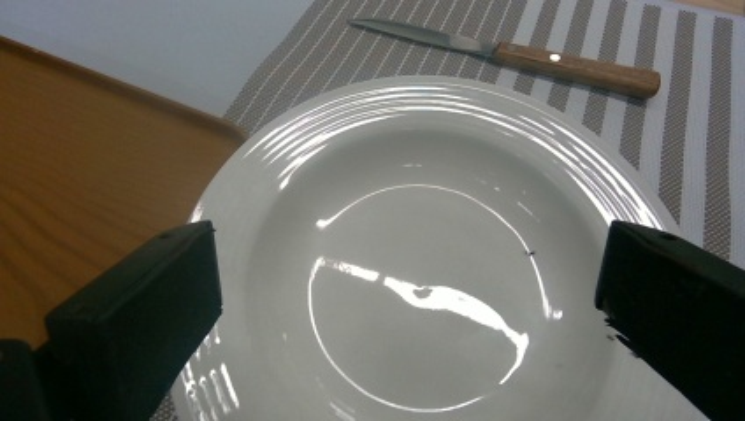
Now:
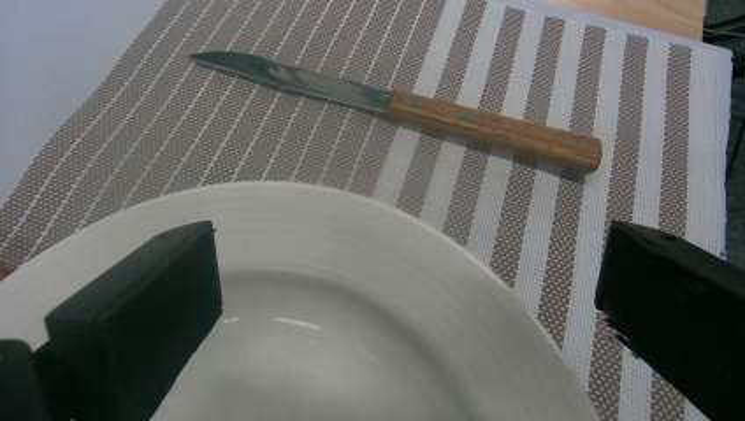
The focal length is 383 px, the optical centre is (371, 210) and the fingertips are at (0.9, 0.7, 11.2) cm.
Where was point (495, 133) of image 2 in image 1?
[576, 68]
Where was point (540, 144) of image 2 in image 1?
[612, 75]
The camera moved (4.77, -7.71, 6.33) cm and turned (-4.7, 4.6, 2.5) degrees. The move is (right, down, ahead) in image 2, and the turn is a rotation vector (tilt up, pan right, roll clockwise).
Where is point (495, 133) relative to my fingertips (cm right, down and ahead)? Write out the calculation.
In image 1: (576, 68)
Lens distortion: small
With the camera's turn undone = (576, 68) rotated by (4.7, -4.6, -2.5) degrees = (537, 29)
Disparity in y = 29 − 133 = -104 px
Pixels from centre = 29 − 210 = -181 px
Depth = (focal length × move down − pixels from centre × move ahead) ÷ disparity = (383 × (-7.71) − (-181) × 6.33) ÷ (-104) = (-2952.93 − (-1145.73)) ÷ (-104) = -1807.2 ÷ (-104) = 17.4 cm
Right of the camera = (x − centre x) × depth ÷ focal length = (495 − 371) × 17.4 ÷ 383 = 5.6 cm
Down from the camera = (y − centre y) × depth ÷ focal length = (133 − 210) × 17.4 ÷ 383 = -3.5 cm
From the fingertips = (right, down, depth) − fingertips = (5.6, -3.5, 17.4) − (0.9, 0.7, 11.2) = (4.7, -4.2, 6.2) cm
Between the fingers? no
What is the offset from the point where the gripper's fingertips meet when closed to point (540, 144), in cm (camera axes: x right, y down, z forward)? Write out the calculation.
In image 1: (612, 75)
Lens distortion: small
With the camera's turn undone = (612, 75) rotated by (4.7, -4.6, -2.5) degrees = (572, 36)
Disparity in y = 36 − 144 = -108 px
Pixels from centre = 36 − 210 = -174 px
Depth = (focal length × move down − pixels from centre × move ahead) ÷ disparity = (383 × (-7.71) − (-174) × 6.33) ÷ (-108) = (-2952.93 − (-1101.42)) ÷ (-108) = -1851.51 ÷ (-108) = 17.1 cm
Right of the camera = (x − centre x) × depth ÷ focal length = (540 − 371) × 17.1 ÷ 383 = 7.5 cm
Down from the camera = (y − centre y) × depth ÷ focal length = (144 − 210) × 17.1 ÷ 383 = -2.9 cm
From the fingertips = (right, down, depth) − fingertips = (7.5, -2.9, 17.1) − (0.9, 0.7, 11.2) = (6.6, -3.6, 5.9) cm
Between the fingers? no
